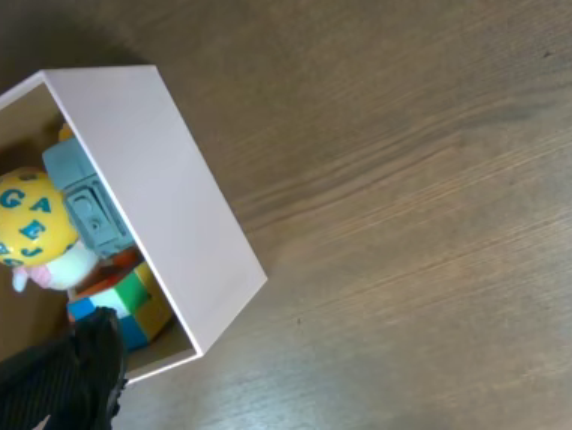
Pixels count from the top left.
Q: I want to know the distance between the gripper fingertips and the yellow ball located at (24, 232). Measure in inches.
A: 12.4
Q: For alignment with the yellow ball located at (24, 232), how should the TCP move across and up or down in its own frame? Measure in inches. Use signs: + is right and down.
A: (-8.7, 4.2)
